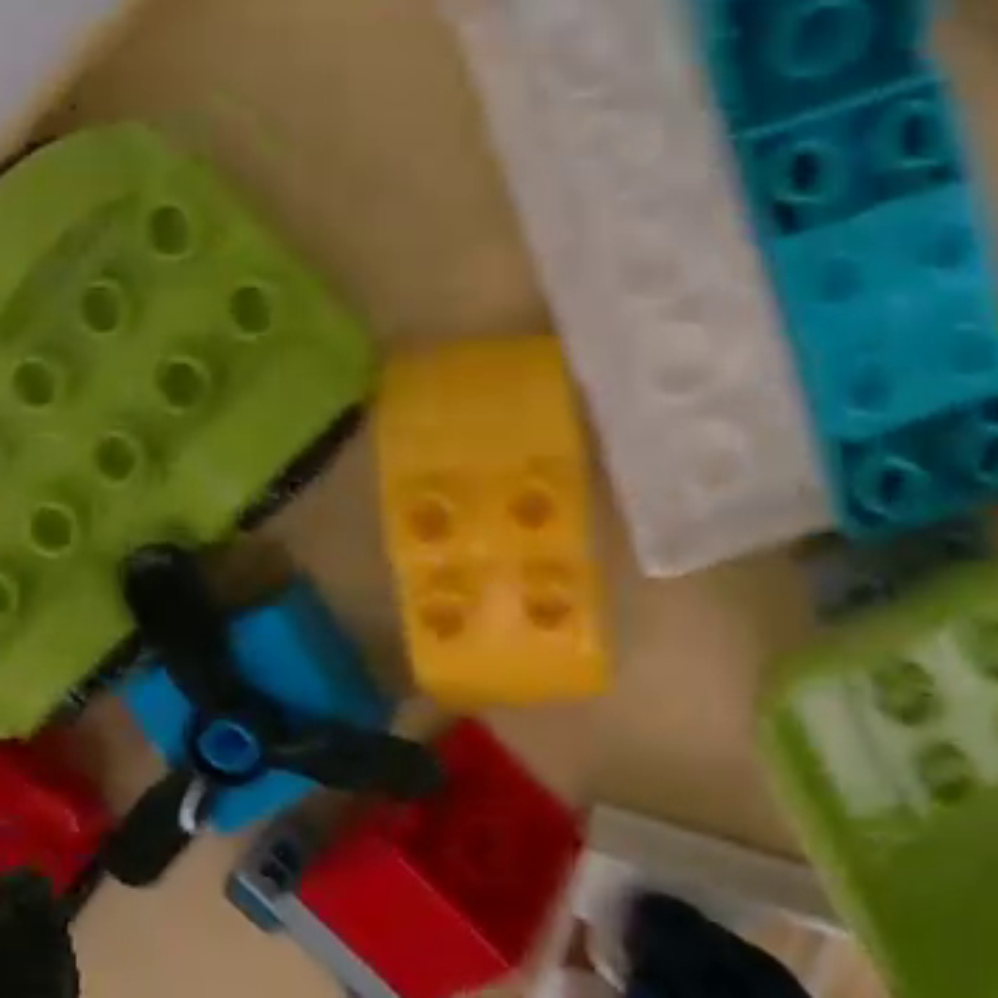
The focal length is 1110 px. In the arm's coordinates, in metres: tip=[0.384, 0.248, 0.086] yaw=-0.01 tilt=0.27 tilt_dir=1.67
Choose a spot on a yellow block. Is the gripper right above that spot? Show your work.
Yellow block: at (489, 520)
Spot straight below the gripper: (616, 634)
Gap right in the image ≈ -0.020 m
Gap up in the image ≈ 0.020 m
Image right, in the arm's axes = (cos(yaw), sin(yaw)) = (cos(-0.01), sin(-0.01)) = (1.000, -0.010)
Image up, in the arm's axes = (-sin(yaw), cos(yaw)) = (0.010, 1.000)
Move = gap right × image right + gap up × image up = -0.020 × (1.000, -0.010) + 0.020 × (0.010, 1.000) = (-0.020, 0.020) m
New position = tip + move = (0.384, 0.248) + (-0.020, 0.020) = (0.364, 0.268) m
Length of the move = √((-0.020)² + 0.020²) = 0.028 m
Lined up (within 0.02 m)? 0.028 ≥ 0.02, so no
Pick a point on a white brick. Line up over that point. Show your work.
White brick: at (644, 235)
Spot straight below the gripper: (616, 634)
Gap right in the image ≈ 0.004 m
Gap up in the image ≈ 0.064 m
Image right, in the arm's axes = (cos(yaw), sin(yaw)) = (cos(-0.01), sin(-0.01)) = (1.000, -0.010)
Image up, in the arm's axes = (-sin(yaw), cos(yaw)) = (0.010, 1.000)
Move = gap right × image right + gap up × image up = 0.004 × (1.000, -0.010) + 0.064 × (0.010, 1.000) = (0.005, 0.064) m
New position = tip + move = (0.384, 0.248) + (0.005, 0.064) = (0.389, 0.312) m
Length of the move = √(0.005² + 0.064²) = 0.064 m
Lined up to begin with (within 0.02 m)? 0.064 ≥ 0.02, so no
